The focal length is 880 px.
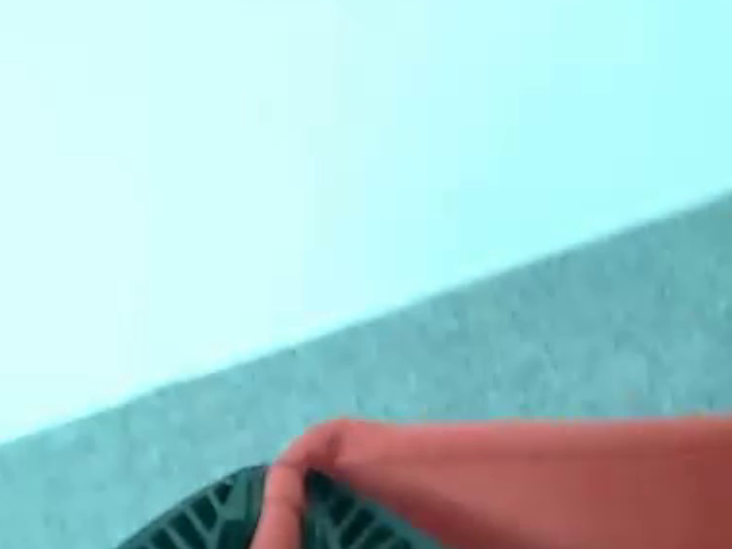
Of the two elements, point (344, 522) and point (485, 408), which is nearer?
point (344, 522)

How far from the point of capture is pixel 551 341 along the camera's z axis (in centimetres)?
48.1

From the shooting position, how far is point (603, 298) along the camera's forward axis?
19.56 inches

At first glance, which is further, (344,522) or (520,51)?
(520,51)

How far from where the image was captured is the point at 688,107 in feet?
1.86

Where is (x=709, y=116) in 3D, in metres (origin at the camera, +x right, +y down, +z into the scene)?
(0.214, -0.097, 0.572)

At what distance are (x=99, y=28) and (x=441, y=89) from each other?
7.37 inches

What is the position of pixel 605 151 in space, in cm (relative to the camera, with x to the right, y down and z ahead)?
(14.7, -7.5, 55.9)

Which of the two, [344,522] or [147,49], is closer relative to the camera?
[344,522]

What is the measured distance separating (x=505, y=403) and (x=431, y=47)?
0.19 m

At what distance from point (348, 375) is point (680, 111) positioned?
0.27 meters

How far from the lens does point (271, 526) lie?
120mm

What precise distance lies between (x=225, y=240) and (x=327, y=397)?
0.11 meters

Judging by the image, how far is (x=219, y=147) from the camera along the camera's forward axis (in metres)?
0.48

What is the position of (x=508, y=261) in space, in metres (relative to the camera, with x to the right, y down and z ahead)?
(0.088, -0.007, 0.550)

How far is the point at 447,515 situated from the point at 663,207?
18.20 inches

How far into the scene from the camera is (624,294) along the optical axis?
0.50 m

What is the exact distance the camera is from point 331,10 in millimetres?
438

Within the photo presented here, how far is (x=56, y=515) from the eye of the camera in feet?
1.45

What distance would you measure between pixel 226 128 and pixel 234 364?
0.13 meters

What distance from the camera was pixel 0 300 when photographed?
0.50m
